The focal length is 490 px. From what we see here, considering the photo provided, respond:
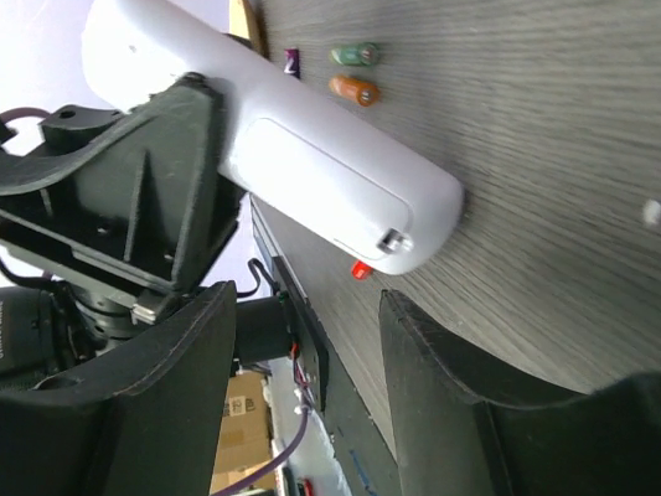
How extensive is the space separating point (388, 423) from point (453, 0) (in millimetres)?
219

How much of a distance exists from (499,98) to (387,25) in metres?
0.082

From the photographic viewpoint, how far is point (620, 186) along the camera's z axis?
104mm

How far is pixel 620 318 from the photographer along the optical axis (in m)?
0.110

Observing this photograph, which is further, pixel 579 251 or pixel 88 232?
pixel 88 232

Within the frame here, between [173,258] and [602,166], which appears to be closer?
[602,166]

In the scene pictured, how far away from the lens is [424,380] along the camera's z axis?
0.294 feet

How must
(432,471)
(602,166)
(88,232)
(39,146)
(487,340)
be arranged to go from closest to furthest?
(432,471) < (602,166) < (487,340) < (88,232) < (39,146)

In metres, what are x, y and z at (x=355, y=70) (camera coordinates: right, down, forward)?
(0.012, -0.090, 0.243)

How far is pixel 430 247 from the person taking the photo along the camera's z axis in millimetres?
162

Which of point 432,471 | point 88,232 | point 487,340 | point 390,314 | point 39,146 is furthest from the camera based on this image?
point 39,146

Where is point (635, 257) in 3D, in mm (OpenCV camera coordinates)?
(65, 2, 104)

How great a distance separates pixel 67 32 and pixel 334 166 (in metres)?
0.581

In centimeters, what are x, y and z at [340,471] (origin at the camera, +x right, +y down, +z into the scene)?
(0.8, 18.8, 41.2)

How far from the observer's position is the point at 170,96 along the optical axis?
0.479 ft

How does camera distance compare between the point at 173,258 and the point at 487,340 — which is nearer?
the point at 487,340

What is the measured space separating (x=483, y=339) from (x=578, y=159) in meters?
0.075

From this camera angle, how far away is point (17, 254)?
20.0cm

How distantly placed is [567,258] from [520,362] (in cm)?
4.1

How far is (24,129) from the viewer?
1.977ft

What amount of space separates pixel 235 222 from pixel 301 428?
322mm

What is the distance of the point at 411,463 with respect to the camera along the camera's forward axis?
0.336 feet

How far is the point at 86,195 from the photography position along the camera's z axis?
0.187m
